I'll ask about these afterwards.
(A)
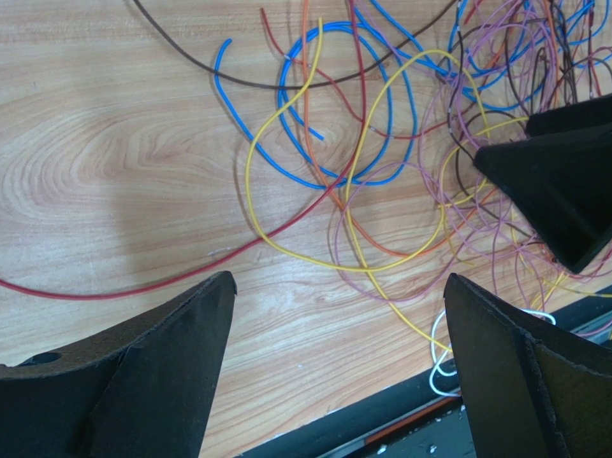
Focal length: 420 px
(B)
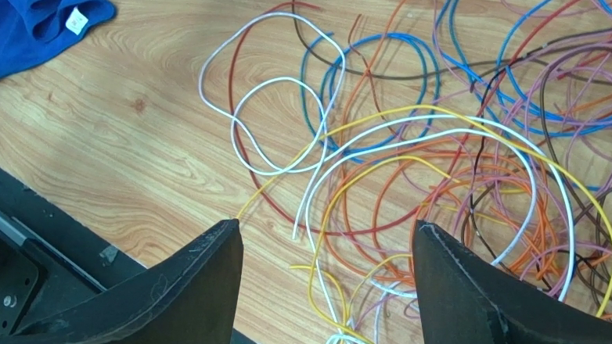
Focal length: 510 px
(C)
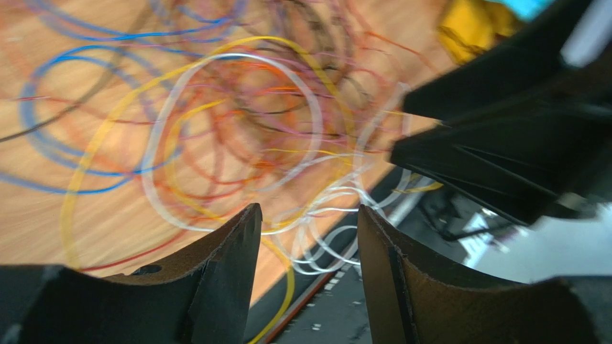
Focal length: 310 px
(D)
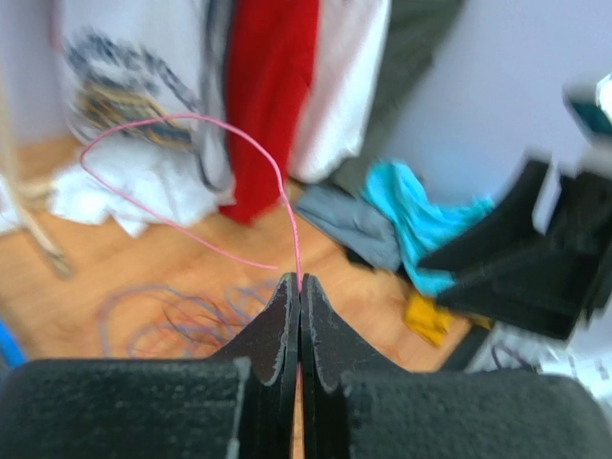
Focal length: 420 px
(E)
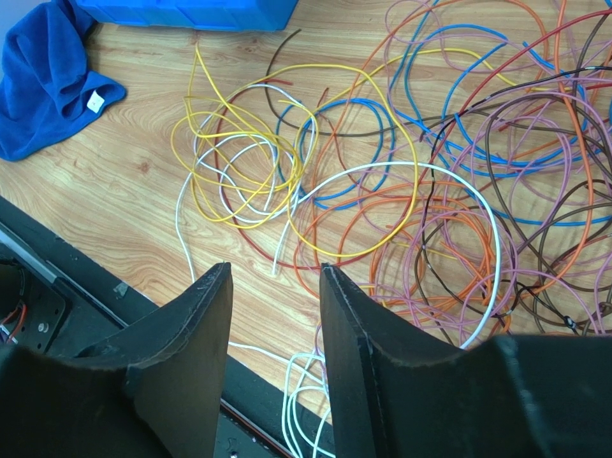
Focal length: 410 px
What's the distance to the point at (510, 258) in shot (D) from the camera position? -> 25.0 centimetres.
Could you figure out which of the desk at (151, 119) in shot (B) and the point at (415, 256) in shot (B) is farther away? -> The desk at (151, 119) in shot (B).
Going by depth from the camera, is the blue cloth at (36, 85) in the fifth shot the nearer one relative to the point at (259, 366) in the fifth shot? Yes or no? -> No.
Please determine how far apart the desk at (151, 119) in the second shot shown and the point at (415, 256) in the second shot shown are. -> 35.8 centimetres.
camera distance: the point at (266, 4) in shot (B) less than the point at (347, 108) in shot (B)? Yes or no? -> No.
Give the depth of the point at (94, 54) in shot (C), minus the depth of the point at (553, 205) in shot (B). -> -5.5 centimetres.
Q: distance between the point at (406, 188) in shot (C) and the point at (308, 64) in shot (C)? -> 16.8 centimetres.
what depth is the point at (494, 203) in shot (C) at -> 16.2 centimetres.
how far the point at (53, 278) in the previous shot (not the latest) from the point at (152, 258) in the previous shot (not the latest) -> 13.0 centimetres.
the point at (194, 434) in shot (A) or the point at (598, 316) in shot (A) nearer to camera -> The point at (194, 434) in shot (A).
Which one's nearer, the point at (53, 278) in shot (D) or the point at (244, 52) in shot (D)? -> The point at (244, 52) in shot (D).
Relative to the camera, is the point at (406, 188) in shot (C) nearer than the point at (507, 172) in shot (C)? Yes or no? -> No.
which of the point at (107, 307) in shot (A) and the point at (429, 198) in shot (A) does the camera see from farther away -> The point at (429, 198) in shot (A).
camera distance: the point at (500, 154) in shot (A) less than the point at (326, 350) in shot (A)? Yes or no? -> Yes.
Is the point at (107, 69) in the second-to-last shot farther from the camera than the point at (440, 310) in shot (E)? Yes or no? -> Yes.
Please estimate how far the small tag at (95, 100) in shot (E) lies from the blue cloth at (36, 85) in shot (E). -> 14.3 centimetres.
